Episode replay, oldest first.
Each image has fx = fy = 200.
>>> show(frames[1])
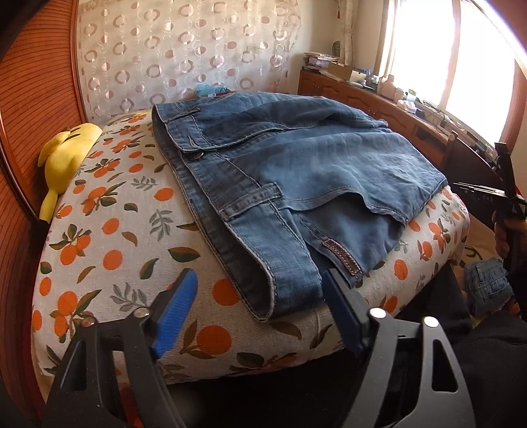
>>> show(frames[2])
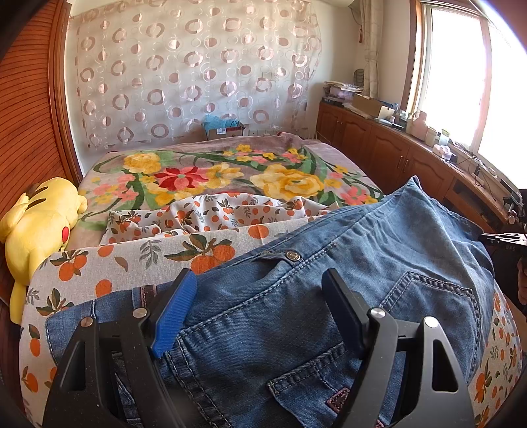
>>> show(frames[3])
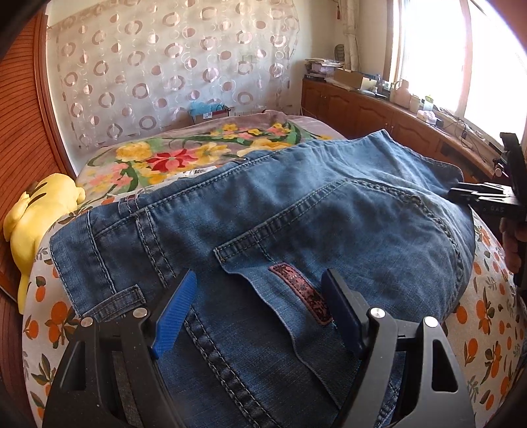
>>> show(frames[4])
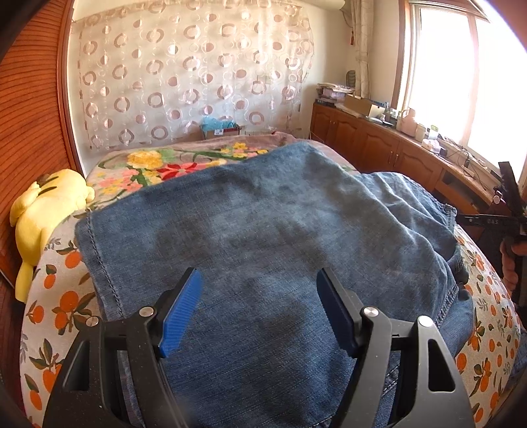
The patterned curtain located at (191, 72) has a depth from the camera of 54.0 inches.
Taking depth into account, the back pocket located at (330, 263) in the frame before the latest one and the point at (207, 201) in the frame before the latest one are 3.5 inches apart.
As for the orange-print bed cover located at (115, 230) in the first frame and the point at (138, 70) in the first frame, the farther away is the point at (138, 70) in the first frame.
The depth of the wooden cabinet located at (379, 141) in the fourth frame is 50.7 inches.
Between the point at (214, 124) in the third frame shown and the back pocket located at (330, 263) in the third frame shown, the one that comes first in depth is the back pocket located at (330, 263) in the third frame shown.
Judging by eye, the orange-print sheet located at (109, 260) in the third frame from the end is 6.5 inches from the camera.
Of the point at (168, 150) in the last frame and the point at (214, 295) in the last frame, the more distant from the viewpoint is the point at (168, 150) in the last frame.
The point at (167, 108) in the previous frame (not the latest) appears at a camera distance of 59.0 inches.
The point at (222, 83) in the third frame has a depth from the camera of 60.6 inches.
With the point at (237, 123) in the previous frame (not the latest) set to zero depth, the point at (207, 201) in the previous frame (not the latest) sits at -38.5 inches.
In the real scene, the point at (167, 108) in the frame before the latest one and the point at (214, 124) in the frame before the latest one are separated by 32.0 inches, point to point.
